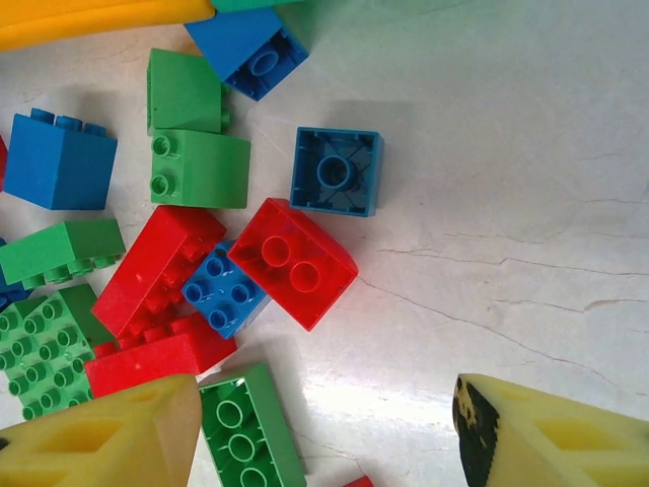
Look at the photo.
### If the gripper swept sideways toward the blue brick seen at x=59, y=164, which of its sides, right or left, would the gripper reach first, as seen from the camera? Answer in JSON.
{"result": "right"}

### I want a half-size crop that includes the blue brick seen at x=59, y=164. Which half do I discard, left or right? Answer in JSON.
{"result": "right"}

